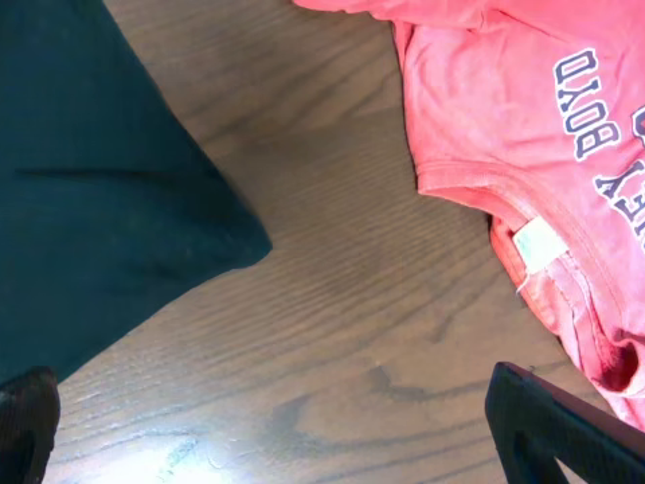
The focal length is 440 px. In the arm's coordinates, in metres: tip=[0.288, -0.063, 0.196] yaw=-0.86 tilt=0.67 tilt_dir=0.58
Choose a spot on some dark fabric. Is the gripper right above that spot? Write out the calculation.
Dark fabric: at (45, 213)
Where the gripper would land: (238, 361)
Error right in the image ≈ -0.135 m
Error up in the image ≈ 0.098 m
Image right, in the arm's axes = (cos(yaw), sin(yaw)) = (cos(-0.86), sin(-0.86)) = (0.652, -0.758)
Image up, in the arm's axes = (-sin(yaw), cos(yaw)) = (0.758, 0.652)
Move = error right × image right + error up × image up = -0.135 × (0.652, -0.758) + 0.098 × (0.758, 0.652) = (-0.014, 0.166) m
New position = tip + move = (0.288, -0.063) + (-0.014, 0.166) = (0.274, 0.103) m
Distance to move = √((-0.014)² + 0.166²) = 0.167 m
Lined up (within 0.02 m)? 0.167 ≥ 0.02, so no
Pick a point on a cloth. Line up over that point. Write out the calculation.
Cloth: at (546, 101)
Where the gripper would land: (238, 361)
Error right in the image ≈ 0.240 m
Error up in the image ≈ 0.199 m
Image right, in the arm's axes = (cos(yaw), sin(yaw)) = (cos(-0.86), sin(-0.86)) = (0.652, -0.758)
Image up, in the arm's axes = (-sin(yaw), cos(yaw)) = (0.758, 0.652)
Move = error right × image right + error up × image up = 0.240 × (0.652, -0.758) + 0.199 × (0.758, 0.652) = (0.307, -0.052) m
New position = tip + move = (0.288, -0.063) + (0.307, -0.052) = (0.595, -0.115) m
Distance to move = √(0.307² + (-0.052)²) = 0.311 m
Lined up before moving (within 0.02 m)? 0.311 ≥ 0.02, so no
